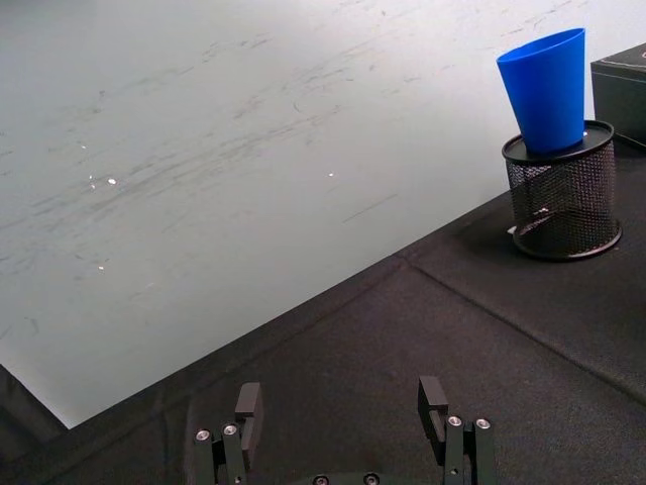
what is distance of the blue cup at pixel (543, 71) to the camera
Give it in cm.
29.4 centimetres or so.
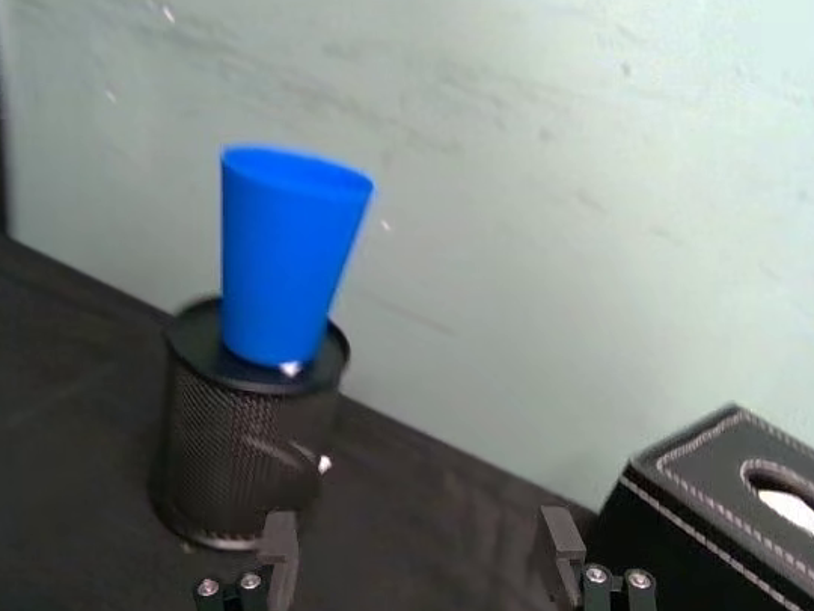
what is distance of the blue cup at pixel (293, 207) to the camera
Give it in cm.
21.6 centimetres or so.
